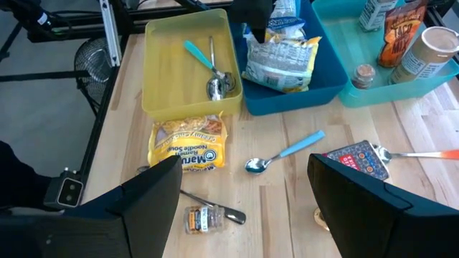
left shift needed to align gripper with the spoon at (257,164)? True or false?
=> false
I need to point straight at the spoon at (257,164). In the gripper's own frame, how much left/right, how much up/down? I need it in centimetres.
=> right by 3.7 cm, down by 14.5 cm
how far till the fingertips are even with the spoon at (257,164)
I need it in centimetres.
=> 25.8 cm
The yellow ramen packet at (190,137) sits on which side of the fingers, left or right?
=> left
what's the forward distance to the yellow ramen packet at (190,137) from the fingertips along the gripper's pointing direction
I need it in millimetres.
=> 277 mm
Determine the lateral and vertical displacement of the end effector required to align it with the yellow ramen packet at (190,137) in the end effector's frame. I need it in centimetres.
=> left by 7.8 cm, down by 10.3 cm
